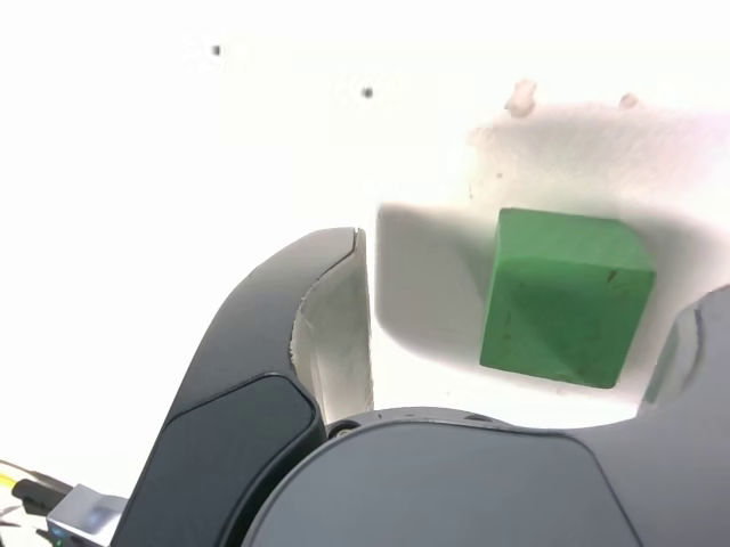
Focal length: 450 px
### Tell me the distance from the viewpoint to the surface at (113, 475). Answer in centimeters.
31.8 cm

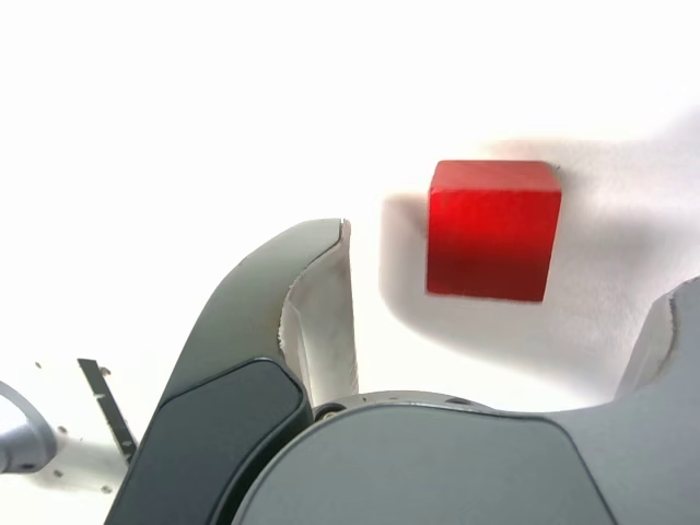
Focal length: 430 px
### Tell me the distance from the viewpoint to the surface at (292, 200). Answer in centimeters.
19.8 cm

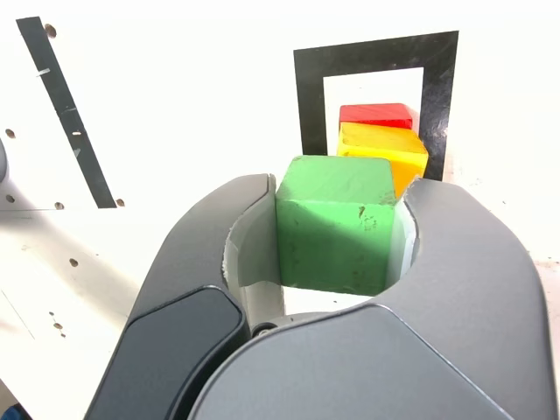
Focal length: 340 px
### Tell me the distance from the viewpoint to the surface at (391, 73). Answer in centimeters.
21.1 cm

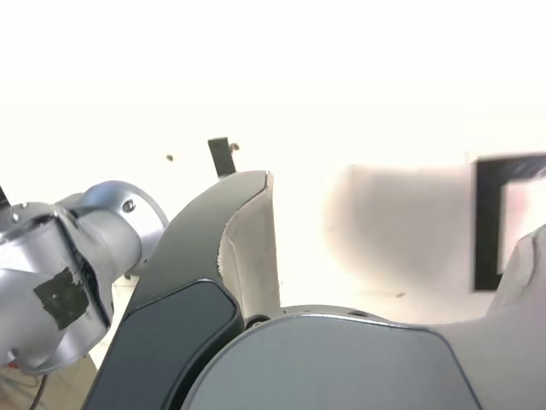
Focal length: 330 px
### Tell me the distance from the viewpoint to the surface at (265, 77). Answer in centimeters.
23.8 cm

